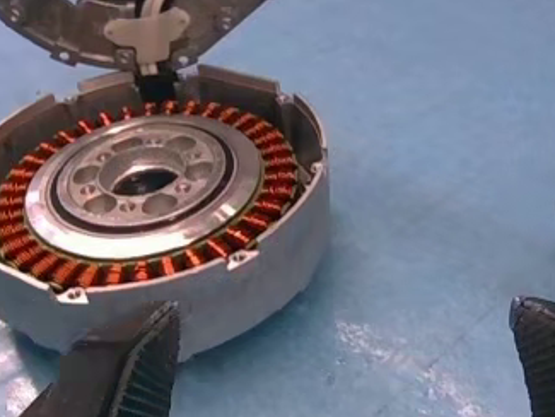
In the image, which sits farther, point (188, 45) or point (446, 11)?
point (446, 11)

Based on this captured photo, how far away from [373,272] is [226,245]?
0.049 metres

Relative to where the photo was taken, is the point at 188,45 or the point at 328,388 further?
the point at 188,45

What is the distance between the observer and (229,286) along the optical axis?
145 millimetres

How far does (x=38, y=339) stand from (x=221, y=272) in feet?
0.164

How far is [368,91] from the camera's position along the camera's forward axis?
25.6 cm

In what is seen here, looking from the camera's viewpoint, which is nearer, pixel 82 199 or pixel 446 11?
pixel 82 199

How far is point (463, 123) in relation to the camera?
0.766 ft

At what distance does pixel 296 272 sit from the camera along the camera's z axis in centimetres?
16.0

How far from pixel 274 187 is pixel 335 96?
0.094 metres

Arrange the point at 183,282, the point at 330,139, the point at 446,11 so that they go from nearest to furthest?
the point at 183,282, the point at 330,139, the point at 446,11

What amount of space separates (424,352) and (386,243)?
0.039 m

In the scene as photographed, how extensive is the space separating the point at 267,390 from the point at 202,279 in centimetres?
3.6

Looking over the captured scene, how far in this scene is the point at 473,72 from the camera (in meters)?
0.259

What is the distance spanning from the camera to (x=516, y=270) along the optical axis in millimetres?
181

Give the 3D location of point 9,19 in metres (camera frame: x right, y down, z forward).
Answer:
(-0.076, -0.054, 0.194)

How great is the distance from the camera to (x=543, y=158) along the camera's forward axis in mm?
215

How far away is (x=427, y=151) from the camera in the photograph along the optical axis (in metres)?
0.224

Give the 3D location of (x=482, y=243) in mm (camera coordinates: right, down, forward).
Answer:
(57, 10, 189)

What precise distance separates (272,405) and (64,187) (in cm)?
7.6

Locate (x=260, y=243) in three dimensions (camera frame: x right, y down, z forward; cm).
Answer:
(-0.4, 0.8, 14.5)

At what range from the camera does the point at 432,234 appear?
0.635ft

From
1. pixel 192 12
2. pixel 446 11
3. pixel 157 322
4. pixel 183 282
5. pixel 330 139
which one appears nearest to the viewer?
pixel 157 322
